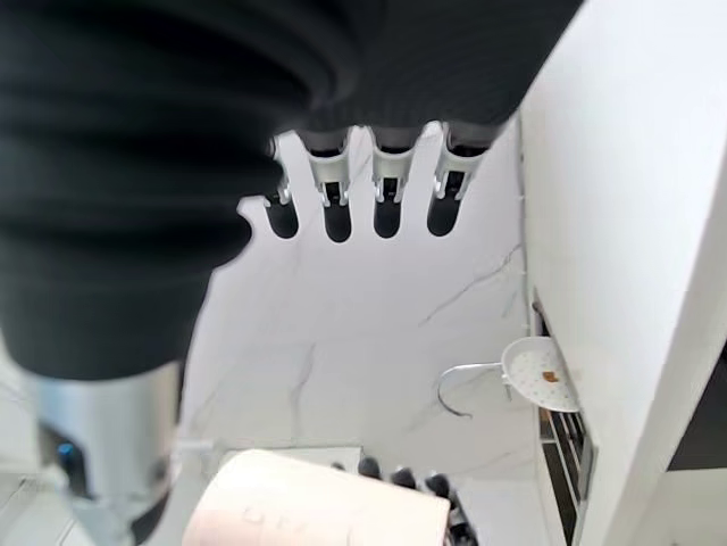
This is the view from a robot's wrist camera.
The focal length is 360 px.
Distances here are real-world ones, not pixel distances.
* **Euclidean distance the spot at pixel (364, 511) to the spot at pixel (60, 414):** 0.166 m.
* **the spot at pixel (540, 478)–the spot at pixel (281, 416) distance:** 0.704 m.
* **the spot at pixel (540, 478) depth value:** 0.927 m.
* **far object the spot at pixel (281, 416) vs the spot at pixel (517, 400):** The spot at pixel (281, 416).
